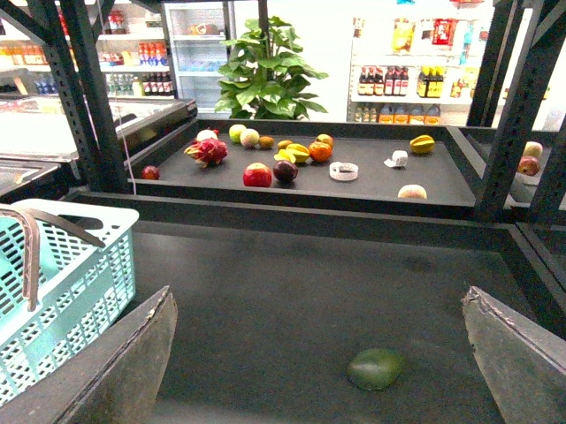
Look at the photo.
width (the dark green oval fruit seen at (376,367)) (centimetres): 6.6
